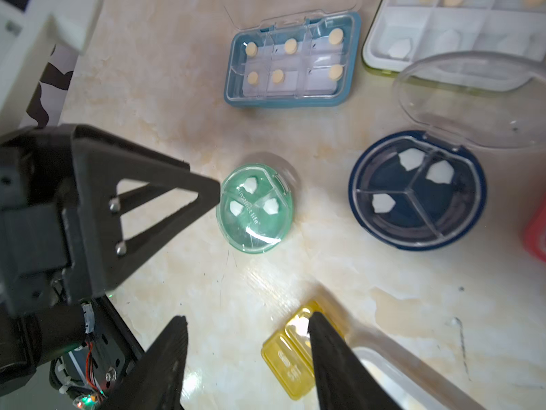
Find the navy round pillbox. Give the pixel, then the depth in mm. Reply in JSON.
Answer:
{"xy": [416, 189], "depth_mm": 168}

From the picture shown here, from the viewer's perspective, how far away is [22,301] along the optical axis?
84 millimetres

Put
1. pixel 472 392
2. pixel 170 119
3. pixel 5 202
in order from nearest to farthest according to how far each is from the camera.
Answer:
pixel 5 202 < pixel 472 392 < pixel 170 119

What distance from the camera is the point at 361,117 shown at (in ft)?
0.625

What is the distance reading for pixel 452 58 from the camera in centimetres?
15.9

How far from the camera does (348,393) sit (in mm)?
66

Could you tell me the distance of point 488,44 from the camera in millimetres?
153

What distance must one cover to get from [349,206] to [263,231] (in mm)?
73

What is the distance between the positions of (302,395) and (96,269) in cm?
16.6

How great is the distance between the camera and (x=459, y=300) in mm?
166

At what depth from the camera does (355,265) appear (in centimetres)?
18.9

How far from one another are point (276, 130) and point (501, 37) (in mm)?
152

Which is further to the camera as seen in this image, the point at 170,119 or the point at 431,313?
the point at 170,119

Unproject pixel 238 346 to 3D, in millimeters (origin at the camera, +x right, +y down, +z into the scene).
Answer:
(-35, 128, 223)

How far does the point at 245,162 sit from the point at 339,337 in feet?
0.572

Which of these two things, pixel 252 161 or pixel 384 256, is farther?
pixel 252 161

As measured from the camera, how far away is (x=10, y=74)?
0.079 m

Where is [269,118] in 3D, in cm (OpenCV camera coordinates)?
(-0.5, -7.8, 22.0)
